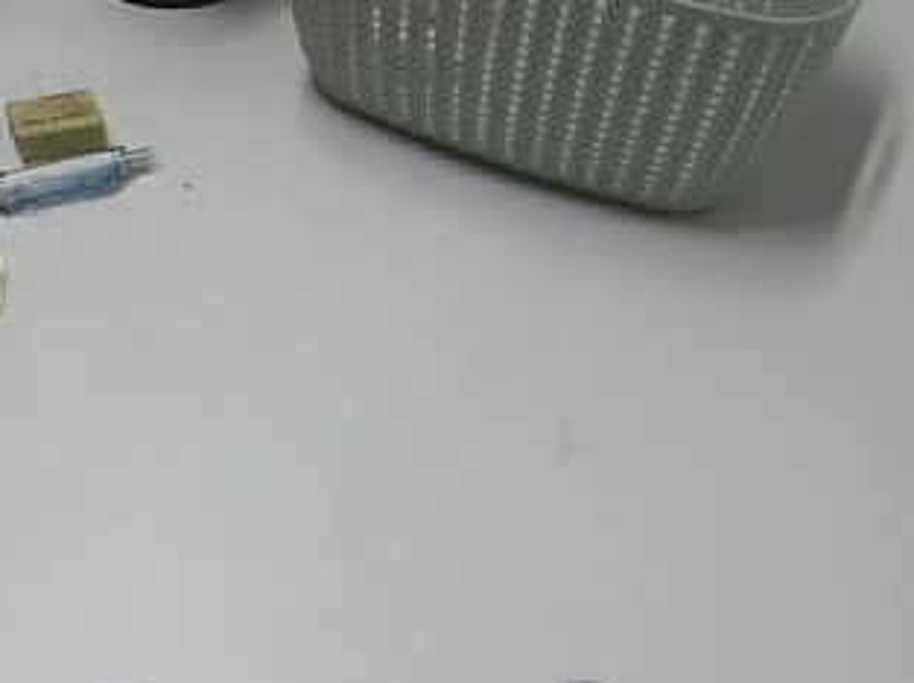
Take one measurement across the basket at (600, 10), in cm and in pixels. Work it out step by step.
True size ≈ 19.1 cm
Opposite edges: (299, 37), (845, 37)
Apparent size = 845 - 299 = 546 px
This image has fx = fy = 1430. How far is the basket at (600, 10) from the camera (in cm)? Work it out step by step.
Depth = focal length × true size / apparent size = 1430 × 19.1 / 546 = 50.0 cm
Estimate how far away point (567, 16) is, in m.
0.461
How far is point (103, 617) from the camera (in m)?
0.398
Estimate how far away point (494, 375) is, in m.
0.465
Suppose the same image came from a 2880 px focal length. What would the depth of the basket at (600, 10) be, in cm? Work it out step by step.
Depth = focal length × true size / apparent size = 2880 × 19.1 / 546 = 100.7 cm
